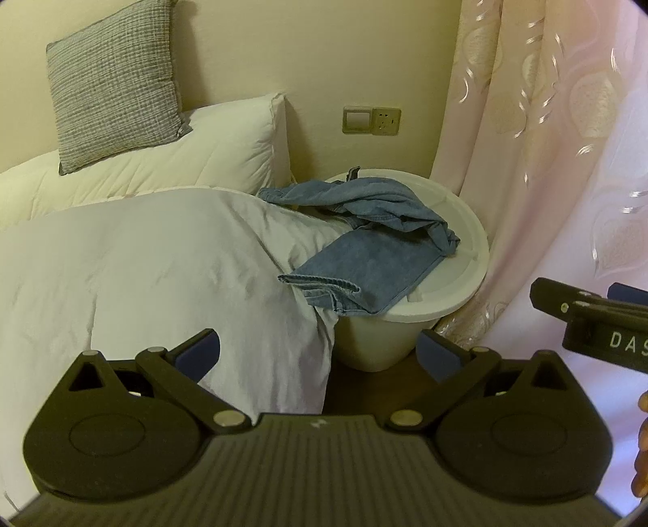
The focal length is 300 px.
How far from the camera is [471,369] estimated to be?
8.1cm

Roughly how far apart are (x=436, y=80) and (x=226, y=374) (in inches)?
36.52

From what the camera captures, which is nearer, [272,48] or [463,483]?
[463,483]

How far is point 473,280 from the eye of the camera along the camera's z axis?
63.7 centimetres

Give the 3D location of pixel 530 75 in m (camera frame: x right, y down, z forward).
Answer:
(0.407, -0.374, 0.397)

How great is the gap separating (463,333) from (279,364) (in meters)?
0.64

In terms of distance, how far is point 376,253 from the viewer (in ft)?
2.17

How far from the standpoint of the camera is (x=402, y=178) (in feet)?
2.83

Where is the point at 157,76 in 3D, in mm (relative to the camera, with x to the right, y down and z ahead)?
(-396, -456, 542)

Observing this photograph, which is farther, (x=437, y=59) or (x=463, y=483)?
(x=437, y=59)

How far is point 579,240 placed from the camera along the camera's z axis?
360mm

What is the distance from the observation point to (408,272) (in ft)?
2.09

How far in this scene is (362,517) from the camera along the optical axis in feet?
0.12

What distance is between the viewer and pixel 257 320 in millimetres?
509

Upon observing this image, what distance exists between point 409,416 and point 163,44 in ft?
2.72

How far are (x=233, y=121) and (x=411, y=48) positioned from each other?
0.53 meters

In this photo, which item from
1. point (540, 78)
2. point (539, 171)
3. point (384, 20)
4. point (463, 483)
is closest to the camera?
point (463, 483)

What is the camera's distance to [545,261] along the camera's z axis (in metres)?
0.47

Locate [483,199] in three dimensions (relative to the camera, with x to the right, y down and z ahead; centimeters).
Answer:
(43.2, -18.0, 71.8)

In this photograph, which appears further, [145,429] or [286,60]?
[286,60]

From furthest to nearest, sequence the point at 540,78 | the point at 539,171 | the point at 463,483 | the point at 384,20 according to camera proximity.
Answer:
the point at 384,20, the point at 539,171, the point at 540,78, the point at 463,483

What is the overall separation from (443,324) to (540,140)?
0.66m

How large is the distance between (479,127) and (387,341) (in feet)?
2.07
